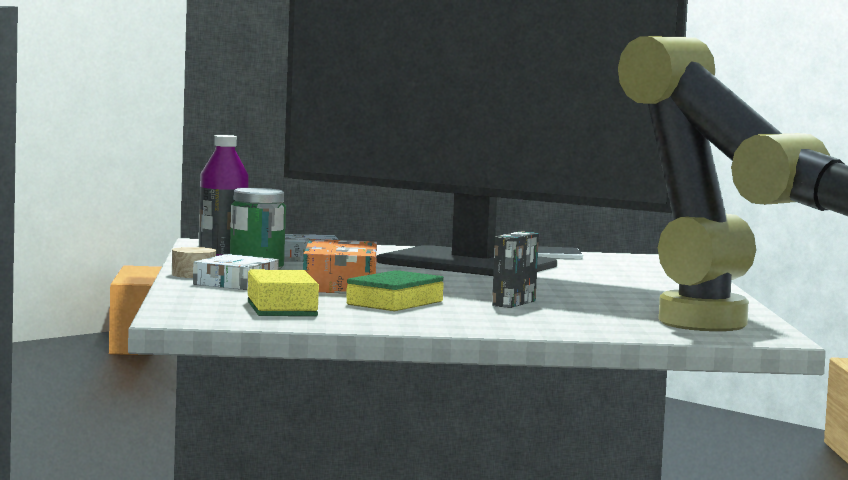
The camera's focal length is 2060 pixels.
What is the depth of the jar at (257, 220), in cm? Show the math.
True size ~ 9.0 cm
Opposite edges: (256, 256), (259, 188)
Size in pixels = sqrt((259 - 256)**2 + (256 - 188)**2) = 68 px
Distance = focal length * true size / size in pixels = 2060 * 9.0 / 68 = 272.6 cm
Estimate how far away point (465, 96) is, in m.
2.864
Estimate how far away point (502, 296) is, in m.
2.514
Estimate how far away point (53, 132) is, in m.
6.188
